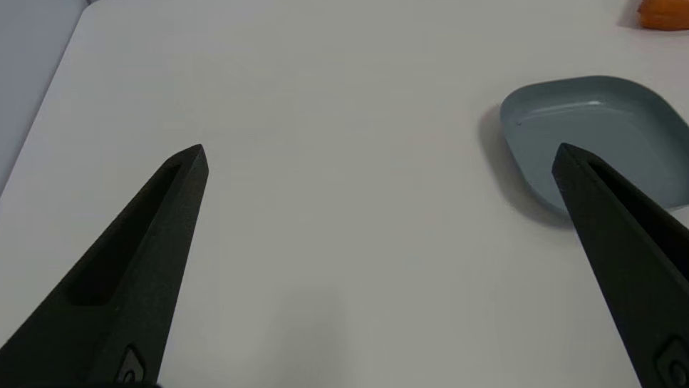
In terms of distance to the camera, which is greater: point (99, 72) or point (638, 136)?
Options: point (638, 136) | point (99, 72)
point (99, 72)
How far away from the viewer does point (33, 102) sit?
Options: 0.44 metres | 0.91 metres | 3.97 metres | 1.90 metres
0.44 metres
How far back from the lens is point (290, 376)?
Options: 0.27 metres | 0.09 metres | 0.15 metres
0.27 metres
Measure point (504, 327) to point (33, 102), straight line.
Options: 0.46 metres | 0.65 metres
0.46 metres
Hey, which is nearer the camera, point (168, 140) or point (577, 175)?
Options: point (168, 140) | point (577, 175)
point (577, 175)
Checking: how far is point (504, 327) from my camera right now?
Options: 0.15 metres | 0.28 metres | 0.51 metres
0.28 metres
